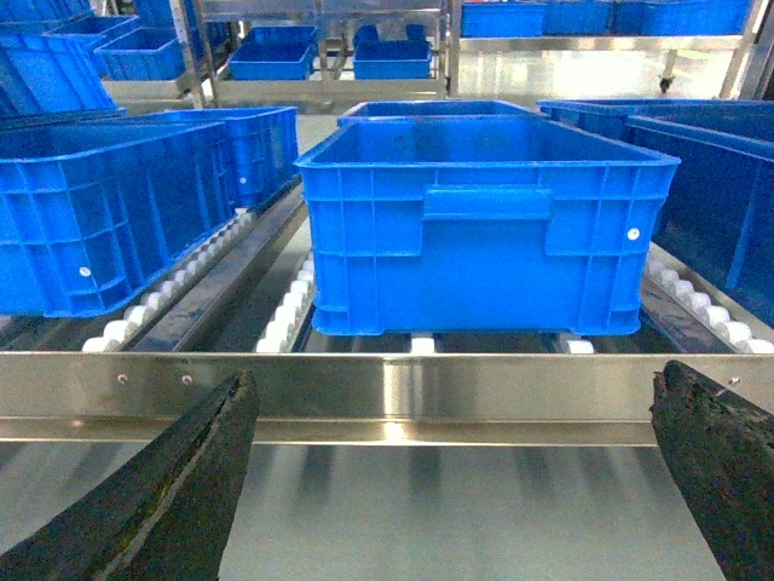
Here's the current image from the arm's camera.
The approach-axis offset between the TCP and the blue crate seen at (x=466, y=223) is 31.3 cm.
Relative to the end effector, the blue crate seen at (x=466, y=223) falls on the right.
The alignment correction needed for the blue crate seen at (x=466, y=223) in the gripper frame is 4.7 cm to the right and 8.1 cm down.
